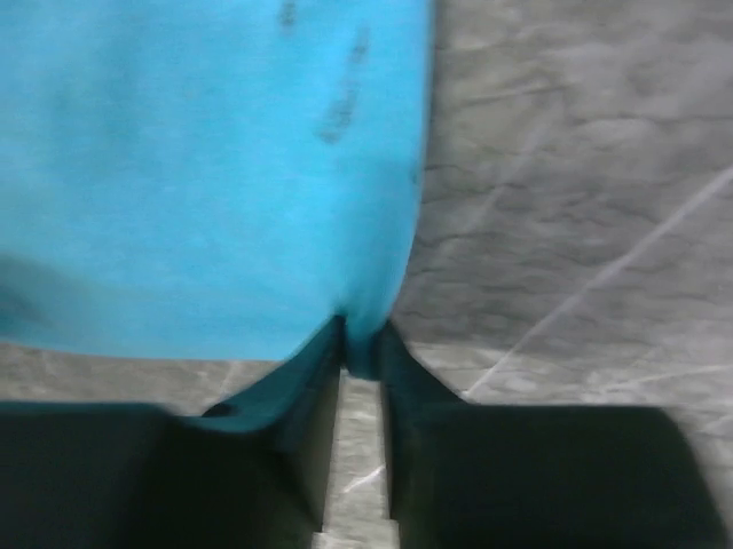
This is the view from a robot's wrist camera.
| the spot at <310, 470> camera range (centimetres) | 9.9 |
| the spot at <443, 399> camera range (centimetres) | 8.1 |
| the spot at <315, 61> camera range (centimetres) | 9.6 |
